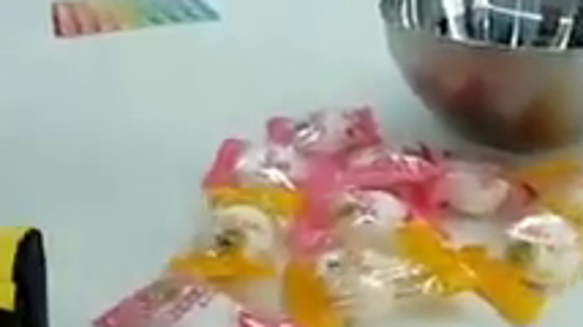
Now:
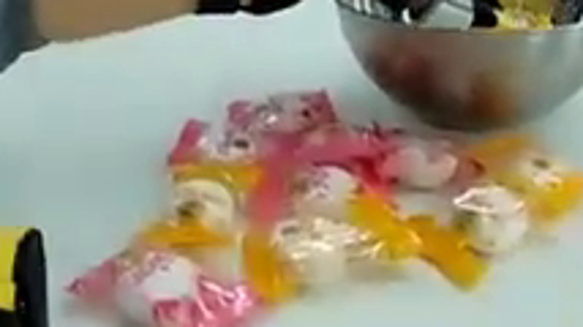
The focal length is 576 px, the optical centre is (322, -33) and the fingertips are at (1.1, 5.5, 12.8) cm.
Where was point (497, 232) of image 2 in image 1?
[553, 264]
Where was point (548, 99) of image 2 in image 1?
out of view
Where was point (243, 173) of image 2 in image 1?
[285, 197]
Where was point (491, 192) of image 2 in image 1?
[547, 221]
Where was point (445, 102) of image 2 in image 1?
[493, 121]
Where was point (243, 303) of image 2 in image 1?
out of view
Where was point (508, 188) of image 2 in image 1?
[564, 217]
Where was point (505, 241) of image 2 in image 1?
[561, 273]
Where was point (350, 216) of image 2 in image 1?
[400, 248]
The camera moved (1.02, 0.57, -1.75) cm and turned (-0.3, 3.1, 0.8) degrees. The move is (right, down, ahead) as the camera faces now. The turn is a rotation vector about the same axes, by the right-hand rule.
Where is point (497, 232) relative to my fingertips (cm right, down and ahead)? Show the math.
In image 1: (553, 264)
Lens distortion: too large to triangulate
Depth ≈ 23.0 cm
Right of the camera ≈ 7.8 cm
Down from the camera ≈ 11.9 cm
From the fingertips = (right, down, depth) − fingertips = (7.8, 11.9, 23.0) − (1.1, 5.5, 12.8) = (6.7, 6.4, 10.2) cm
Between the fingers? no
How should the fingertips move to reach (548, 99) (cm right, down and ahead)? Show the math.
In image 1: out of view, so can't triangulate
Depth ≈ 31.6 cm
Right of the camera ≈ 13.4 cm
Down from the camera ≈ 7.8 cm
From the fingertips = (right, down, depth) − fingertips = (13.4, 7.8, 31.6) − (1.1, 5.5, 12.8) = (12.3, 2.3, 18.8) cm
Between the fingers? no
